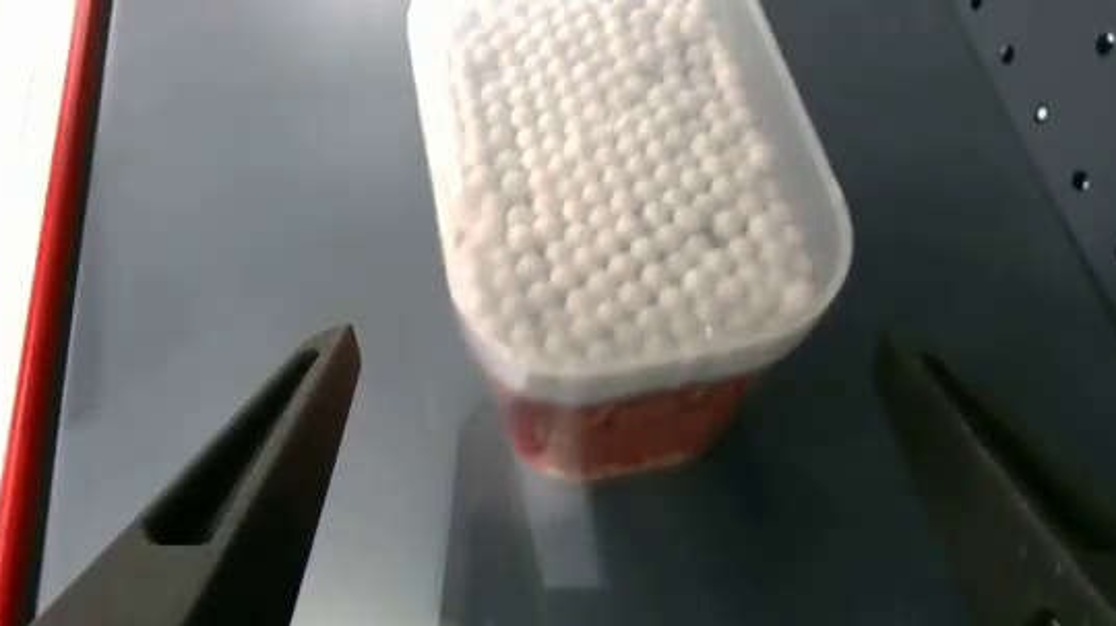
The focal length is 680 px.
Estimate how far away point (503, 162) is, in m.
0.11
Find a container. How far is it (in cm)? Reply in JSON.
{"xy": [643, 213], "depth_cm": 10.7}
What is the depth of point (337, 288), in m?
0.19
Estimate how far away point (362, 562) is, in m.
0.16
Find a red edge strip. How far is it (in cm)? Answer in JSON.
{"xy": [23, 482], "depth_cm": 17.3}
